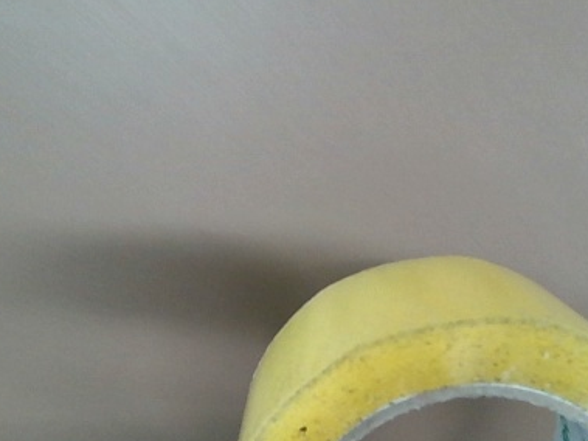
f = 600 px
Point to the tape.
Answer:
(470,339)
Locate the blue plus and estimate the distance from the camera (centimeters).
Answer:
I don't see the blue plus anywhere in the frame.
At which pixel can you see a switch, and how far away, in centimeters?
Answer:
I don't see the switch anywhere in the frame.
